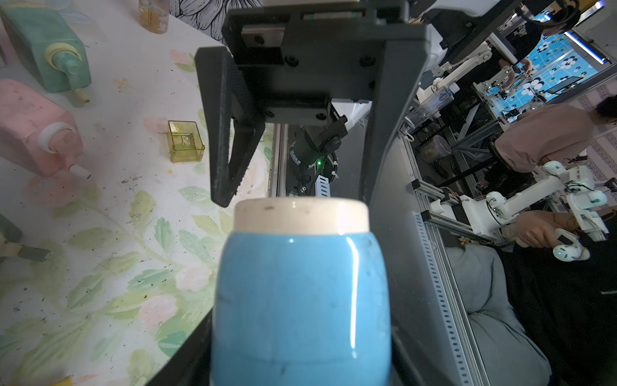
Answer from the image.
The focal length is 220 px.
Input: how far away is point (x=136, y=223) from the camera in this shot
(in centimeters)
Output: About 29.8 cm
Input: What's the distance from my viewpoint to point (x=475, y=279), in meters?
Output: About 0.752 m
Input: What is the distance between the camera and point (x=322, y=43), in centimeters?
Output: About 10.9 cm
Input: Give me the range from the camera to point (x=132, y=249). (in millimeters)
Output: About 284 mm
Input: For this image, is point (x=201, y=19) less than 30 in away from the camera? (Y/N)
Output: Y
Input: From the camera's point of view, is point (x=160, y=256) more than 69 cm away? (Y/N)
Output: N
